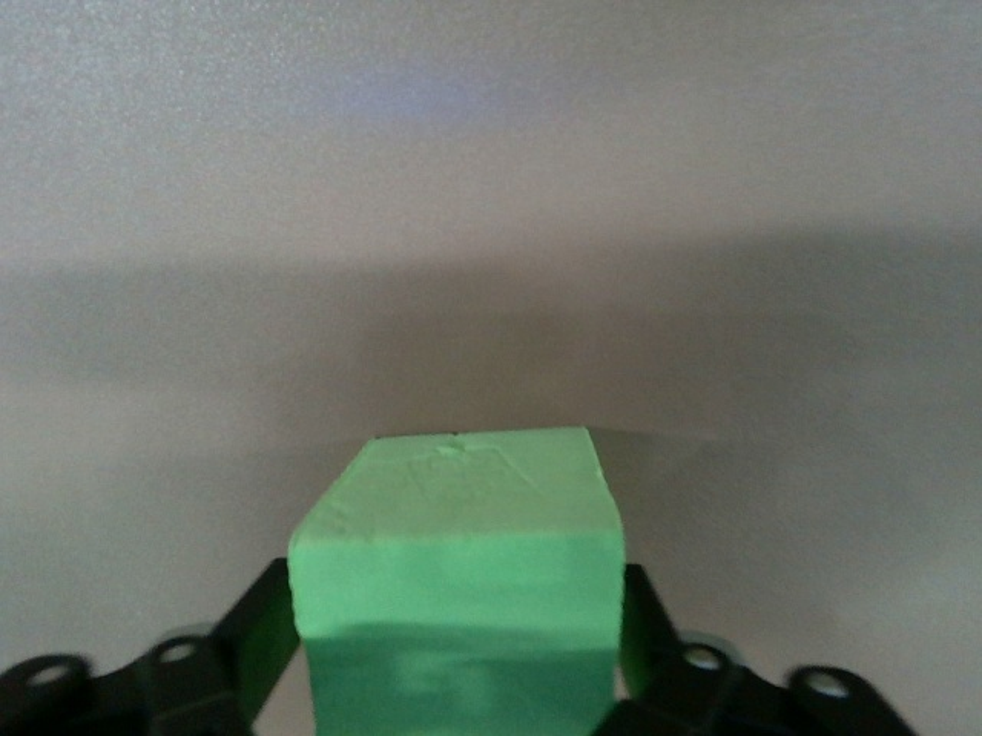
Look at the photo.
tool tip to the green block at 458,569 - 2.7 in.
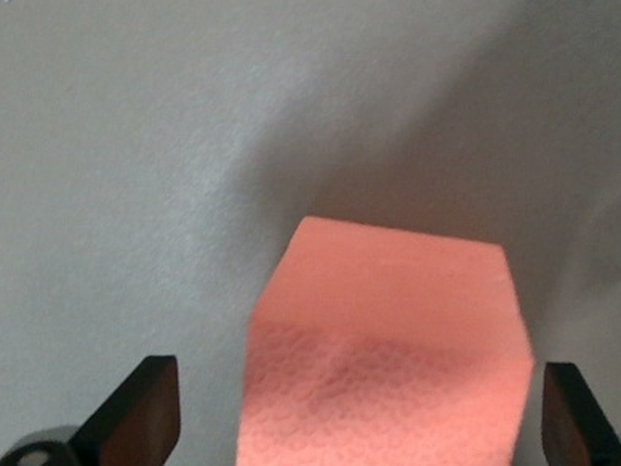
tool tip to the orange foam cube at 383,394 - 1.5 in.
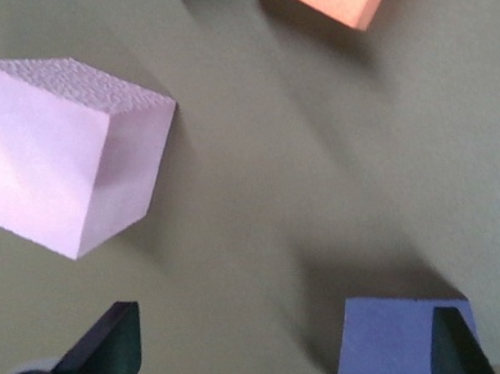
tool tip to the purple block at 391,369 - 2.3 in.
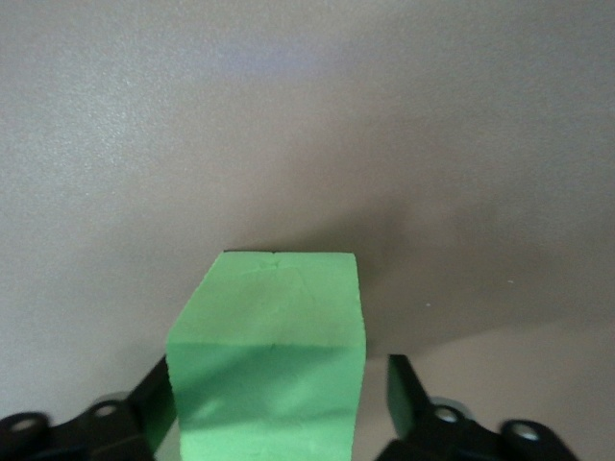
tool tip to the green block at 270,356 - 2.6 in.
